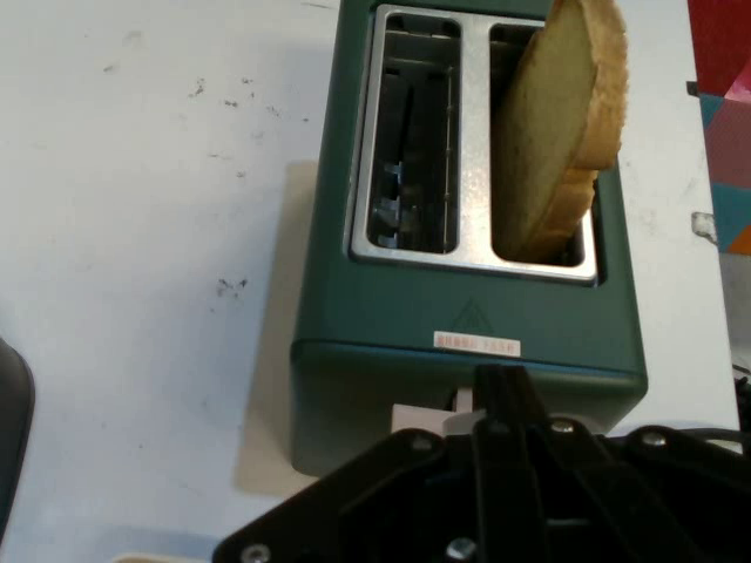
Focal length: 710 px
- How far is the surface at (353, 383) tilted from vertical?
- ~2 deg
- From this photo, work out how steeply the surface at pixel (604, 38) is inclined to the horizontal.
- ~4 deg
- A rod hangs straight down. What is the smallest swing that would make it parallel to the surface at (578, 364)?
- ~83 deg
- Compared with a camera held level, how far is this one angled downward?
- ~60 deg
